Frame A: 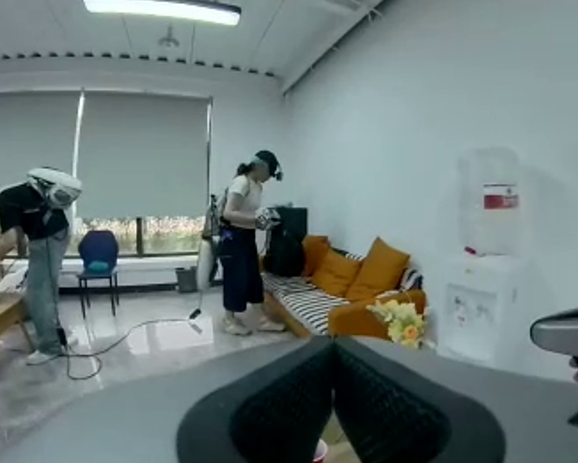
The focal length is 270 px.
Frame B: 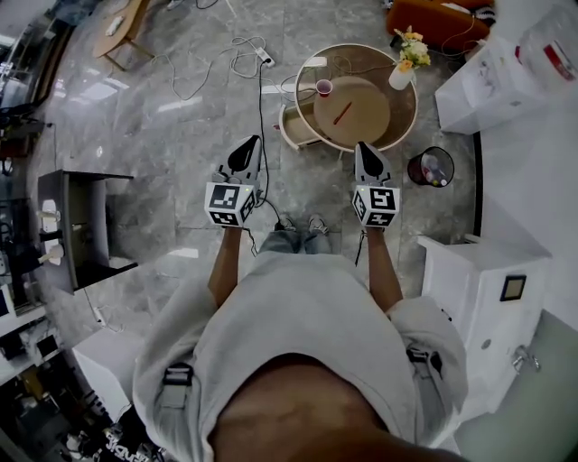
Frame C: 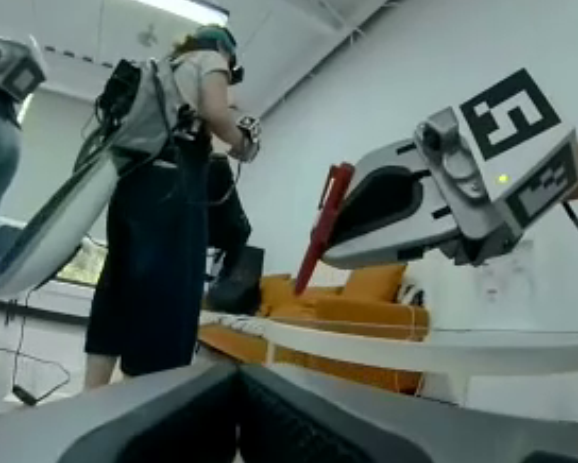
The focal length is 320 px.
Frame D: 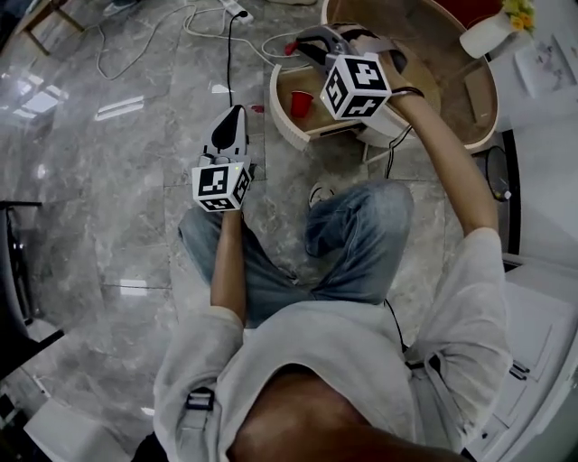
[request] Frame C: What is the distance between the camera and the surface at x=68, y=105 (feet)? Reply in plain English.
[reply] That's 10.0 feet.
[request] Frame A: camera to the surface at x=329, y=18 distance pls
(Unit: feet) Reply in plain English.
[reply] Depth: 6.9 feet.
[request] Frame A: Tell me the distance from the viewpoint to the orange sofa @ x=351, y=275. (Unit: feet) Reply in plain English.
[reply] The depth is 6.7 feet.
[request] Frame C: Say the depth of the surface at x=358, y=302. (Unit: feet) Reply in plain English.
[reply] About 4.5 feet from the camera.
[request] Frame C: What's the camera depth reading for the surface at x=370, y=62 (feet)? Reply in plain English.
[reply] 7.7 feet.
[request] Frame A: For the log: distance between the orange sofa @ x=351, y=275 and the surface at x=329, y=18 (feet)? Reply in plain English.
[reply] The distance is about 7.8 feet.
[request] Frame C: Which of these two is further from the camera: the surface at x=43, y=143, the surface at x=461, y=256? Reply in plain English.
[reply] Looks like the surface at x=43, y=143.
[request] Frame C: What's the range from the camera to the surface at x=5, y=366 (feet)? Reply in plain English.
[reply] The camera is 3.6 feet from the surface at x=5, y=366.
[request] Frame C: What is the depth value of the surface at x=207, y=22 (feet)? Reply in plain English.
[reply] The surface at x=207, y=22 sits about 7.0 feet away.
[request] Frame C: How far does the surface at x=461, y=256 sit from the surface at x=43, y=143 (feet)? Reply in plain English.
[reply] My estimate is 13.1 feet.
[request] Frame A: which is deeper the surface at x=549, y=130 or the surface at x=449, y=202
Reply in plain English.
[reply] the surface at x=449, y=202
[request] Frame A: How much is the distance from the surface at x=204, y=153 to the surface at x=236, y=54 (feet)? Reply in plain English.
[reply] The distance is about 4.4 feet.
